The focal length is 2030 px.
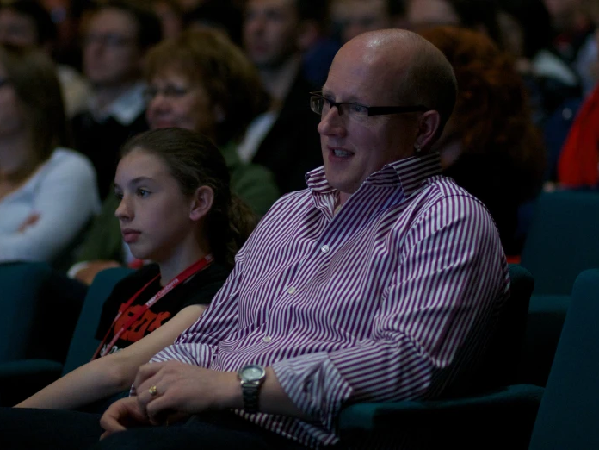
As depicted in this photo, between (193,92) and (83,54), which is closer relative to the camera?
(193,92)

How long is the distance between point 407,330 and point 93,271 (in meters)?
3.28

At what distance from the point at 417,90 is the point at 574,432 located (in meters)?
0.73

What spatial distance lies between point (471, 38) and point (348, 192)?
5.95 feet

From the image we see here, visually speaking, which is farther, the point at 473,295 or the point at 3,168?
the point at 3,168

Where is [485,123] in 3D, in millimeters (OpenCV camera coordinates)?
(523, -284, 5711)

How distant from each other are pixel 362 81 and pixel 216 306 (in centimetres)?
70

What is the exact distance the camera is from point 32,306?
223 inches

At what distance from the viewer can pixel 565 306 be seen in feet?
15.9

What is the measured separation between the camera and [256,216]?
5.18 meters

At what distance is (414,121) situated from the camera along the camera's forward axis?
3.95m

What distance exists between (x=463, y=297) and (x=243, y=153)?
4.49 m

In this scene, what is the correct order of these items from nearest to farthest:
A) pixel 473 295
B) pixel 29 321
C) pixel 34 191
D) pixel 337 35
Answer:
pixel 473 295 < pixel 29 321 < pixel 34 191 < pixel 337 35

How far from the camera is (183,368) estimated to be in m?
3.72

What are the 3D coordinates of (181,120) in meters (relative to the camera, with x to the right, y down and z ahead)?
(-0.38, -0.34, 6.60)

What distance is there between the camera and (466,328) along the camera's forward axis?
3.54m

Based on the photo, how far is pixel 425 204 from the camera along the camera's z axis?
3.73 metres

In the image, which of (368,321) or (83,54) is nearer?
(368,321)

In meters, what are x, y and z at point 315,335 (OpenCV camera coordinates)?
(0.03, 0.21, 3.79)

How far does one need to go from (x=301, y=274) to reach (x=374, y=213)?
190mm

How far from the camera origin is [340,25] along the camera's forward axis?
421 inches

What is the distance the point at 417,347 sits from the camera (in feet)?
11.4

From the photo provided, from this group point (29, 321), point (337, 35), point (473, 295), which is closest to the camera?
point (473, 295)
